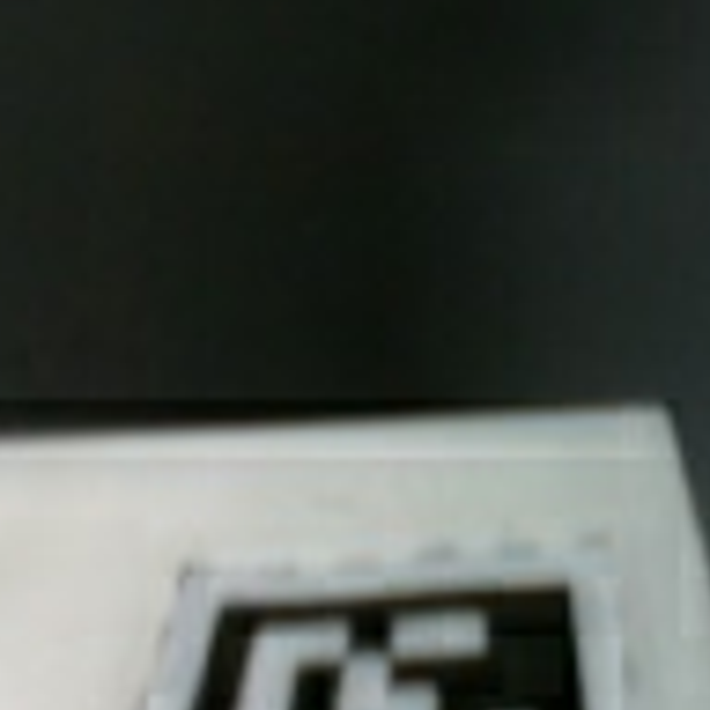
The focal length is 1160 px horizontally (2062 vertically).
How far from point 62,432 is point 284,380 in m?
0.023

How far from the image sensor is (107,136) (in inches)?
4.87

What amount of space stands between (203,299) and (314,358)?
1.2cm

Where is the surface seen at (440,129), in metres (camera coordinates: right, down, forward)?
(0.009, -0.013, 0.121)

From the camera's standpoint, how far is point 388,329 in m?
0.125

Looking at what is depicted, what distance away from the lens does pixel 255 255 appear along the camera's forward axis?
12.5 cm

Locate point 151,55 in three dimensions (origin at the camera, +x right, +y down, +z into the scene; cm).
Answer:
(-2.0, -1.7, 12.2)

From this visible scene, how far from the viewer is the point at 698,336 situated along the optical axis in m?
0.123

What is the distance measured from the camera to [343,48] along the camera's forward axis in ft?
0.395

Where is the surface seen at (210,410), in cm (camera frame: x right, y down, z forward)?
(-1.5, 0.3, 12.9)

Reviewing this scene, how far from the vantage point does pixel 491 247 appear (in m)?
0.123

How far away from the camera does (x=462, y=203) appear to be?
0.402ft

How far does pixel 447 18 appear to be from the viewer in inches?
4.70

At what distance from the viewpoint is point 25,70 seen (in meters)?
0.123
